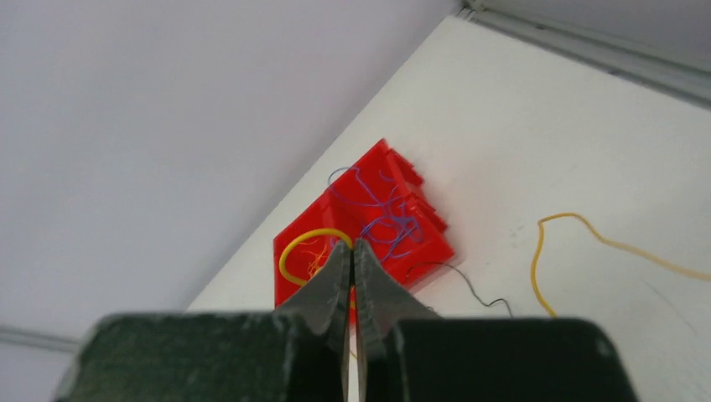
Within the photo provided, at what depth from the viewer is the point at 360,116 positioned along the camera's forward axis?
72.8 centimetres

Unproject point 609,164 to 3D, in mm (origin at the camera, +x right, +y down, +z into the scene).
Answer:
(237, -37, 335)

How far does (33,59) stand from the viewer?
1.855ft

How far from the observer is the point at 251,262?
2.545 feet

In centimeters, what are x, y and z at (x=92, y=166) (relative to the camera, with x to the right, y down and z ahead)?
(-50.0, -7.2, 68.0)

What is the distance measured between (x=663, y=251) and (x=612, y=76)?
0.198 metres

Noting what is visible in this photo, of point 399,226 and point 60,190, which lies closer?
point 399,226

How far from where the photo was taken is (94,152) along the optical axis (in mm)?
666

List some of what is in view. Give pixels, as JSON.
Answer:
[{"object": "orange-yellow cable", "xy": [284, 255]}]

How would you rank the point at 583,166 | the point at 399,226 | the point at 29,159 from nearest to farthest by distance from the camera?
1. the point at 583,166
2. the point at 399,226
3. the point at 29,159

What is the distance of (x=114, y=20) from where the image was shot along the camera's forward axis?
1.841 ft

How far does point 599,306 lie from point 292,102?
59.3cm

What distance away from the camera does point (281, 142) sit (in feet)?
2.441

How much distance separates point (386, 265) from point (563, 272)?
0.692ft

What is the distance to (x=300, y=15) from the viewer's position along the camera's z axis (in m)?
0.619

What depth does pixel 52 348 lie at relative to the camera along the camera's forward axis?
87.7cm

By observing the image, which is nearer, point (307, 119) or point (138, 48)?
point (138, 48)

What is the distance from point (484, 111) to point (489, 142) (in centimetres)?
5.7
